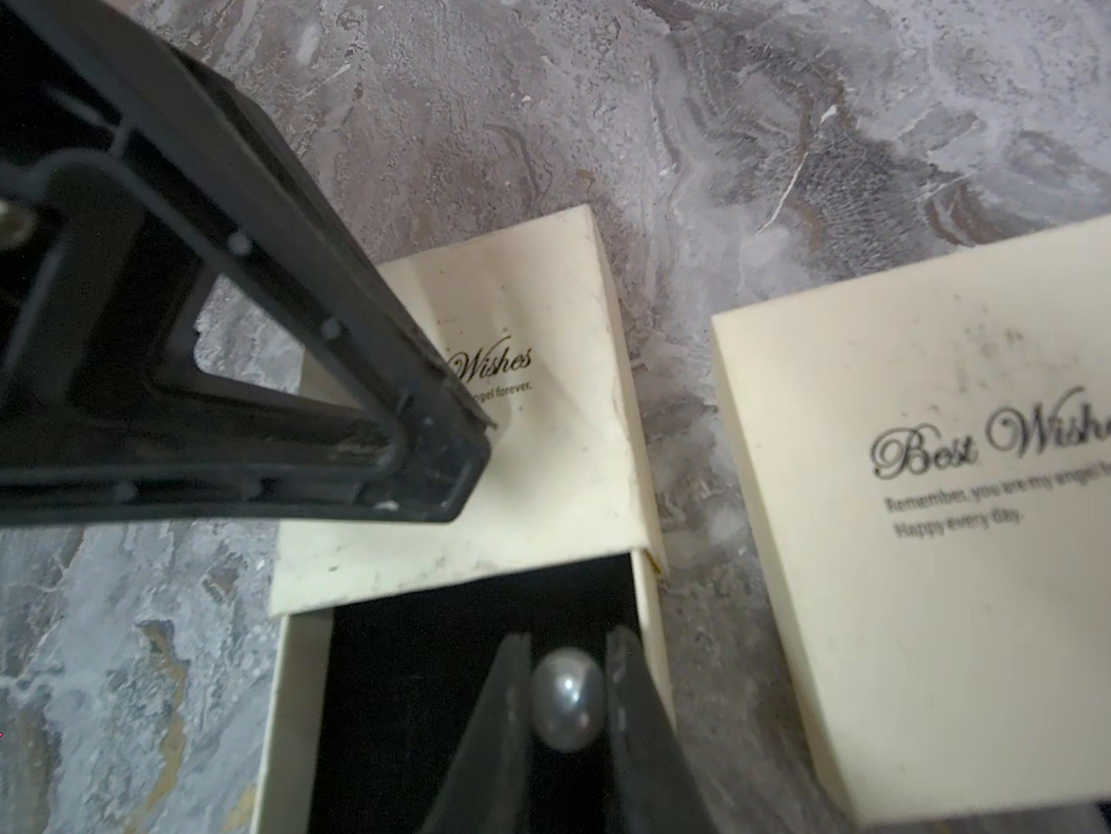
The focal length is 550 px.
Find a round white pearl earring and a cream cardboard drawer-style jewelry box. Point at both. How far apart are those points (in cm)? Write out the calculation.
Round white pearl earring: at (565, 698), depth ≈ 7.7 cm
Cream cardboard drawer-style jewelry box: at (541, 395), depth ≈ 11.7 cm
Gap across the image ≈ 3.7 cm
Depth gap = 11.7 − 7.7 = 4.0 cm
Straight-line distance = √(gap across the image² + depth gap²) = √(3.7² + 4.0²) = 5.4 cm
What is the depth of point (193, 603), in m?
0.155
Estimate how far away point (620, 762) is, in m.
0.067
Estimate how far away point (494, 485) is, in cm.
11.0
